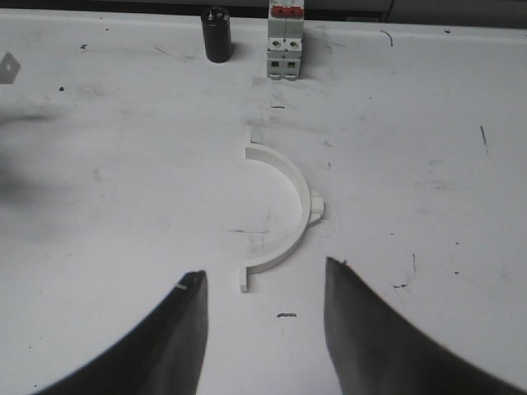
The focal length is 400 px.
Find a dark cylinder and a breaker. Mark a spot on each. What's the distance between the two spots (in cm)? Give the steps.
Dark cylinder: at (215, 18), depth ~ 42.3 cm
Breaker: at (281, 30), depth ~ 41.2 cm
Difference in the image plane ~ 7.0 cm
Depth difference = 42.3 - 41.2 = 1.1 cm
Straight-line distance = sqrt(difference in the image plane**2 + depth difference**2) = sqrt(7.0**2 + 1.1**2) = 7.1 cm
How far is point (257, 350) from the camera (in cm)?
31.6
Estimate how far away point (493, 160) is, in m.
0.402
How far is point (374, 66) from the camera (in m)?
0.463
